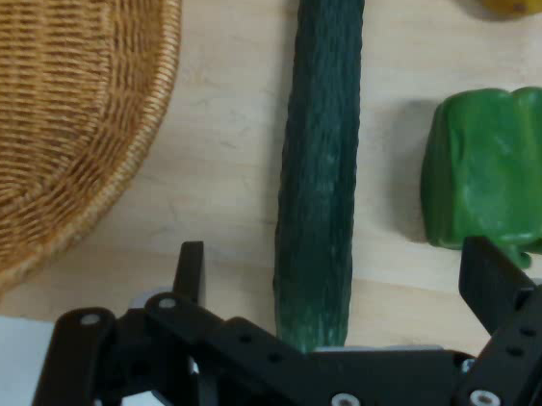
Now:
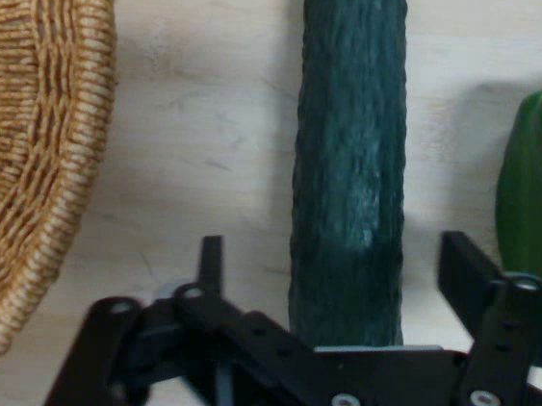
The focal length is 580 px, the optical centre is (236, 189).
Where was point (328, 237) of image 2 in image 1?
[304, 185]
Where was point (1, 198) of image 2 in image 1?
[76, 157]
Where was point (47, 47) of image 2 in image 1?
[119, 56]
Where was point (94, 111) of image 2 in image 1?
[166, 80]
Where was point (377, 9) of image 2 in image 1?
[342, 42]
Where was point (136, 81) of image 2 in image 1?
[176, 85]
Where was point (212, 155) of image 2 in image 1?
[226, 138]
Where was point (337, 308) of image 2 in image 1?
[308, 231]
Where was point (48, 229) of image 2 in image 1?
[132, 149]
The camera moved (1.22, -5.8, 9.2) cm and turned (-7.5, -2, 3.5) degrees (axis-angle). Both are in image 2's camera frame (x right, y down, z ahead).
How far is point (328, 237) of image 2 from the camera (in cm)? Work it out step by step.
In image 1: (304, 185)
Lens distortion: small
With the camera's turn undone = (304, 185) rotated by (7.5, 2, -3.5) degrees = (323, 104)
Disparity in y = 104 - 237 = -133 px
Pixels from centre = 104 - 189 = -85 px
Depth = (focal length × move down - pixels from centre × move ahead) / disparity = (580 × (-5.8) - (-85) × 9.2) / (-133) = (-3364 - (-782)) / (-133) = -2582 / (-133) = 19.4 cm
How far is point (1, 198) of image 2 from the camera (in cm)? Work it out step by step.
In image 1: (76, 157)
Lens distortion: small
With the camera's turn undone = (76, 157) rotated by (7.5, 2, -3.5) degrees = (91, 90)
Disparity in y = 90 - 198 = -108 px
Pixels from centre = 90 - 189 = -99 px
Depth = (focal length × move down - pixels from centre × move ahead) / disparity = (580 × (-5.8) - (-99) × 9.2) / (-108) = (-3364 - (-910.8)) / (-108) = -2453.2 / (-108) = 22.7 cm
